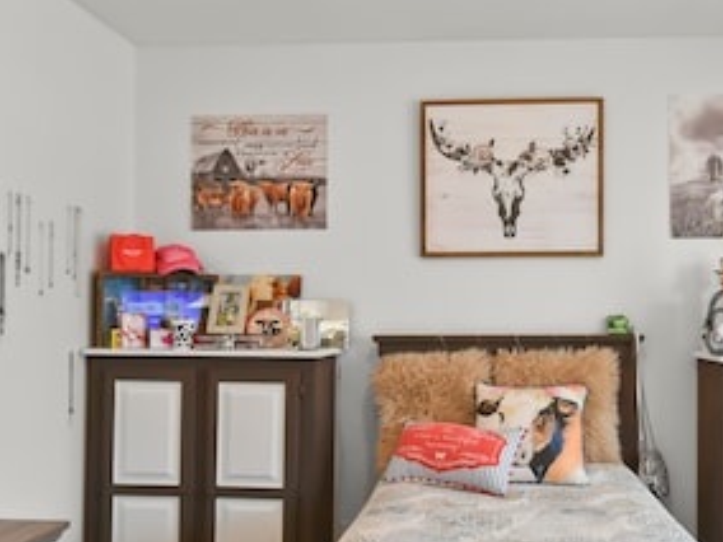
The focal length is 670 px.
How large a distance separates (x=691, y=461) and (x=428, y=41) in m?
2.28

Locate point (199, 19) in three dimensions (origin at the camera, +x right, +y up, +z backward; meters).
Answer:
(-0.65, 1.07, -3.14)

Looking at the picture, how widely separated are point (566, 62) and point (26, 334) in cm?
249

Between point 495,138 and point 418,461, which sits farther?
point 495,138

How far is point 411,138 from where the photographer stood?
320cm

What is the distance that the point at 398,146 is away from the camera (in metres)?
3.21

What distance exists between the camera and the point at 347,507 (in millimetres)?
3133

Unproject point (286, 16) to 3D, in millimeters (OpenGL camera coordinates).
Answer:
(-278, 1067, -3027)

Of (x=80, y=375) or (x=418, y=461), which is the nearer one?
(x=418, y=461)

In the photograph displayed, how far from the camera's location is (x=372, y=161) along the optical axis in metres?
3.23

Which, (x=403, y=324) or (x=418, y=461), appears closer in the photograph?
(x=418, y=461)

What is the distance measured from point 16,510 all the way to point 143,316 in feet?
2.94

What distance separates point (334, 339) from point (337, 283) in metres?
0.27

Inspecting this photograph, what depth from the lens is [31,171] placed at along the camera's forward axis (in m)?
2.83

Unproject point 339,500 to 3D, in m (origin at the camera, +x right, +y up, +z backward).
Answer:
(-0.07, -1.07, -3.13)

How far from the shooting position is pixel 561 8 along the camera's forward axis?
8.97ft

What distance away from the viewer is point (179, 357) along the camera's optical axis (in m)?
2.94

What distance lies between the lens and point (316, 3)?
9.46 ft

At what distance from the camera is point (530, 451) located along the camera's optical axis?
100 inches

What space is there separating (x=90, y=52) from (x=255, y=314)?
1.30 metres

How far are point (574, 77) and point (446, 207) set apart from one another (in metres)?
0.84
